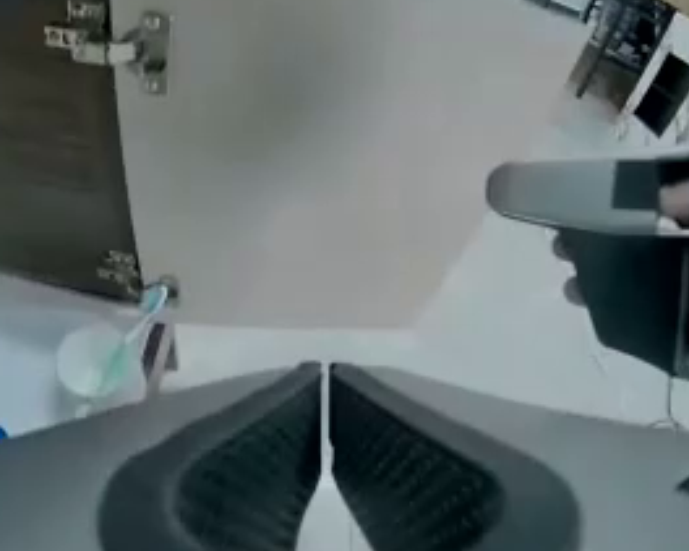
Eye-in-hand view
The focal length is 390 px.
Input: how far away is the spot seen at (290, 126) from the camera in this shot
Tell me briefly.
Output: Somewhere near 28.9 cm.
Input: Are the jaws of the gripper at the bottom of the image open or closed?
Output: Closed, or very nearly so.
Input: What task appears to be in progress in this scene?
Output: A gripper appears to be working around an open cabinet near some toiletries, although the exact goal is not clear.
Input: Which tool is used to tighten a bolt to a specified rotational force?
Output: A torque wrench.
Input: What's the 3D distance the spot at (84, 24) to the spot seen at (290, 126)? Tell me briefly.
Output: roughly 18.2 cm
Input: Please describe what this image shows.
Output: A dark two-jawed gripper points towards a pale hinged panel and a white surface, with a toothbrush in a whitish cup on the left, a hand holding a grey and black device on the right, and furniture in the background.
